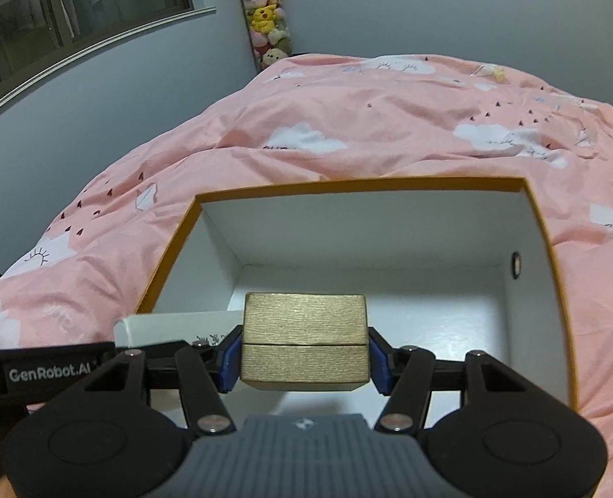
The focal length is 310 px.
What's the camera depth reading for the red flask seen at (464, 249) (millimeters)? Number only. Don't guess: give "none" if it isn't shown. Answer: none
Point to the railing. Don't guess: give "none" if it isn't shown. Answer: none
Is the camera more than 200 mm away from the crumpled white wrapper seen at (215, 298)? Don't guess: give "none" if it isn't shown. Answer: none
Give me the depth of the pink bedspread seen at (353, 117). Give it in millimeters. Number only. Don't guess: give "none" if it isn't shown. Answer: 489
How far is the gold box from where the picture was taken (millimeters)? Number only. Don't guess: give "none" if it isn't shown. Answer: 124
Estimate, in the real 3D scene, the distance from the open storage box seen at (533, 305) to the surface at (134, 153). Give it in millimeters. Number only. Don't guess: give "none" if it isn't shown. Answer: 723
